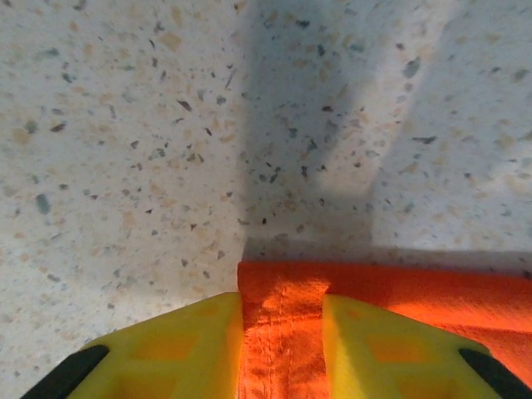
Prompt: What distance lies between the orange cloth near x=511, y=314 and the tips of the gripper?
Response: About 2 in straight-line.

